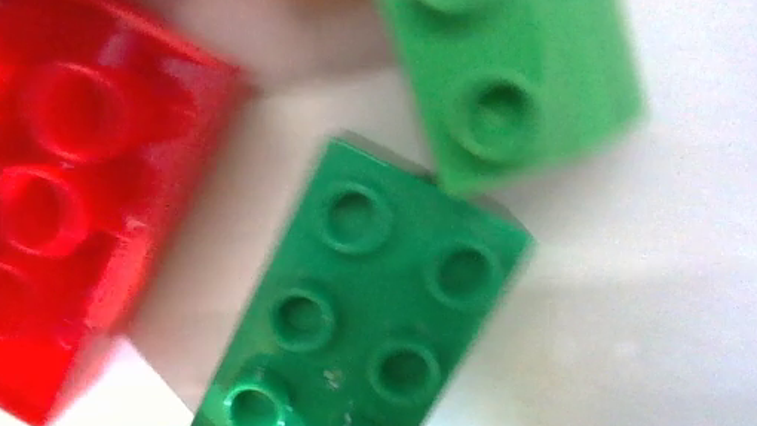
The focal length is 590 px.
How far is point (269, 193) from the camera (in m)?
0.100
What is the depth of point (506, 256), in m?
0.075
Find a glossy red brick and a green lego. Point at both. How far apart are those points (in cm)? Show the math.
Glossy red brick: pixel (85, 113), depth: about 8.0 cm
Green lego: pixel (389, 270), depth: about 7.8 cm
Difference in the image plane: about 4.7 cm
Depth difference = 8.0 - 7.8 = 0.2 cm
Straight-line distance = sqrt(difference in the image plane^2 + depth difference^2) = sqrt(4.7^2 + 0.2^2) = 4.7 cm
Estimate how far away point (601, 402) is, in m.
0.100
